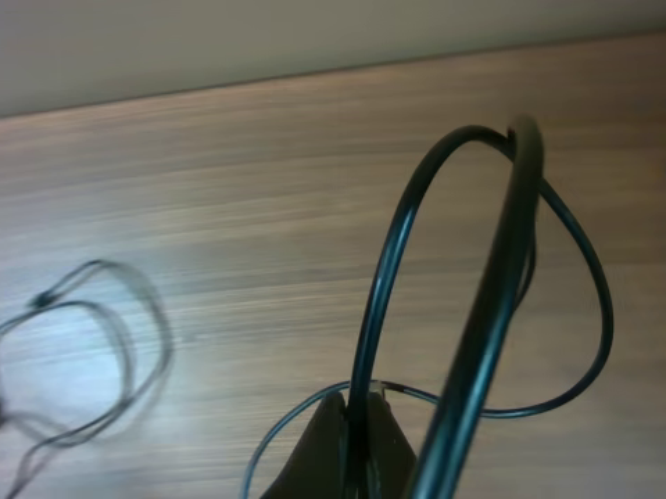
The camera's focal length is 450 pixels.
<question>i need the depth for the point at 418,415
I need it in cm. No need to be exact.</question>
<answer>39 centimeters</answer>
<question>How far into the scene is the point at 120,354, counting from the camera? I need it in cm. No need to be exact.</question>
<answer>44 centimeters</answer>
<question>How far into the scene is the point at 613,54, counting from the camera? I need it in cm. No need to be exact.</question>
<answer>46 centimeters</answer>
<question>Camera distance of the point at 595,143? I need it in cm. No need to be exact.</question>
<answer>44 centimeters</answer>
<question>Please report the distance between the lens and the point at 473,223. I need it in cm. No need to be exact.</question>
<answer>43 centimeters</answer>
